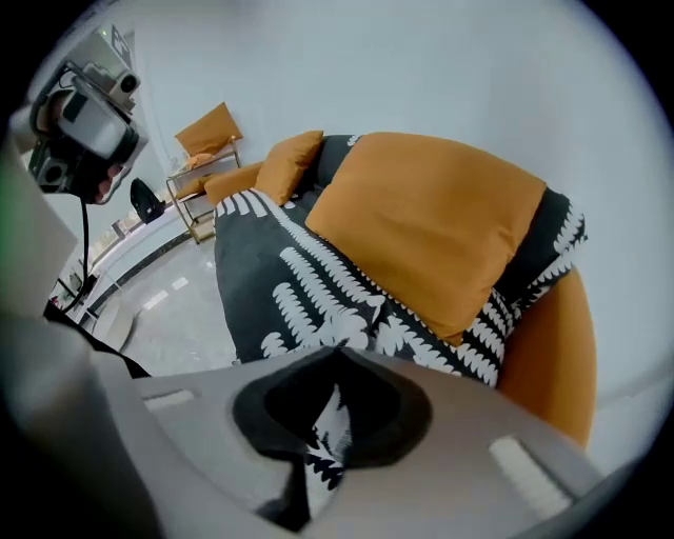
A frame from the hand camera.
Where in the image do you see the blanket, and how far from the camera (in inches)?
<275, 277>, 15.6 inches

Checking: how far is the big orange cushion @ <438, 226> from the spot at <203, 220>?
75.8 inches

